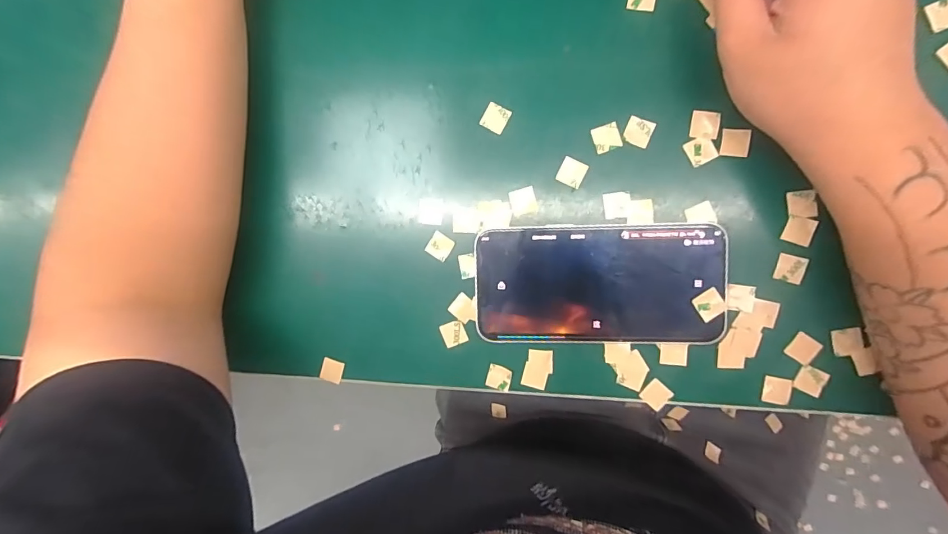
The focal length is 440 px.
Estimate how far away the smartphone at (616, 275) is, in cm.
26.5
